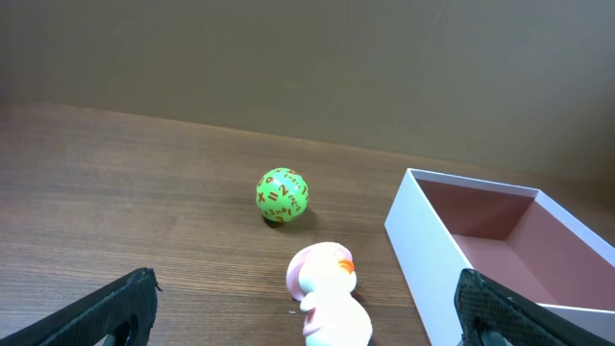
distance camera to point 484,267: 38.9 cm.
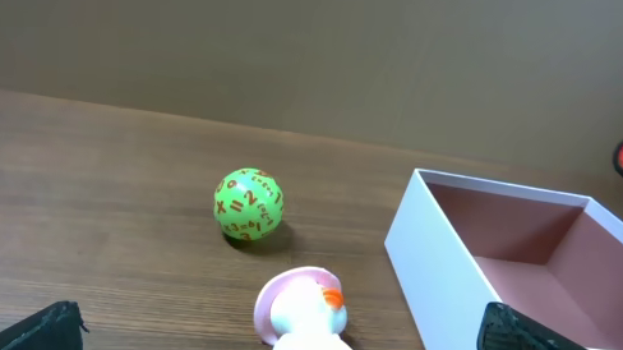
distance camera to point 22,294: 27.3 cm.
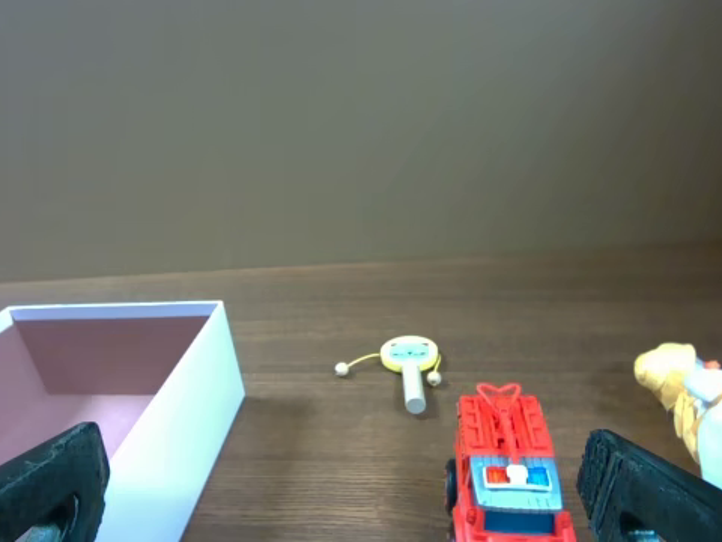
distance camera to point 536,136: 55.4 cm.
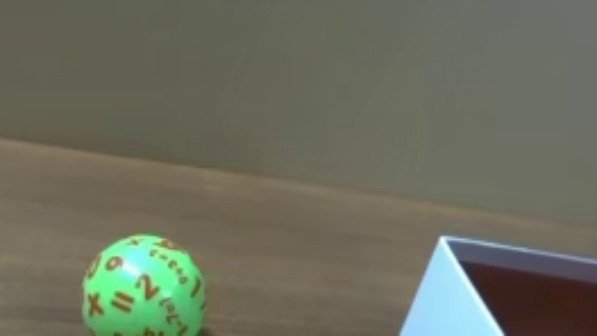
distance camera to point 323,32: 59.3 cm.
